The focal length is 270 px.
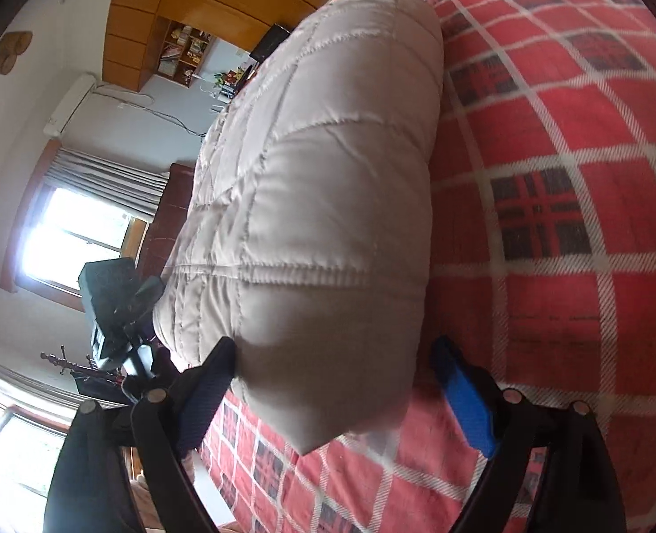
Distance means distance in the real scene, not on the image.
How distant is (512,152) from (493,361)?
0.083 metres

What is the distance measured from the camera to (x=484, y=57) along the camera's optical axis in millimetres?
100

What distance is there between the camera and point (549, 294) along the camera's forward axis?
68mm

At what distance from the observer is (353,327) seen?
0.082 metres

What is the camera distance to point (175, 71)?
2.304 metres

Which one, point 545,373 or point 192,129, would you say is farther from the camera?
point 192,129

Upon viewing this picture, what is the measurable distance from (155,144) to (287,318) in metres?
3.223

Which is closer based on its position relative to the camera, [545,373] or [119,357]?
[545,373]

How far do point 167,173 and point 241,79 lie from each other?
1338 mm

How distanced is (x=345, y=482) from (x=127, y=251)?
2926 mm

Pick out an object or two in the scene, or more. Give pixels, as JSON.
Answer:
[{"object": "window", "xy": [67, 240]}, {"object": "bedspread", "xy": [578, 244]}]

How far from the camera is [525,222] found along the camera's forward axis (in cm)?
8.0

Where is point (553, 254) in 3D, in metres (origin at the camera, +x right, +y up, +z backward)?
(0.076, 0.004, -0.069)

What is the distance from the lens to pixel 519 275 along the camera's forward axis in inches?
3.09

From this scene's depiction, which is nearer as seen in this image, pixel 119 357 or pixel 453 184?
pixel 453 184

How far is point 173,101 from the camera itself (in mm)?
2436

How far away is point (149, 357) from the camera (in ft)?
0.772

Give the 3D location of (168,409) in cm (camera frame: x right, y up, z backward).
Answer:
(-4.7, -4.2, -6.2)
